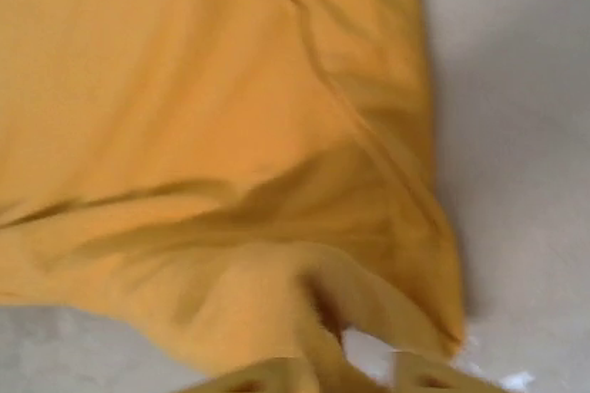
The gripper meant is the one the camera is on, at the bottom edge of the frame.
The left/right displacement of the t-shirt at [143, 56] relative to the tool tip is 10.4 cm to the left.
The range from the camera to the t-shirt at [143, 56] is 28.7 cm.
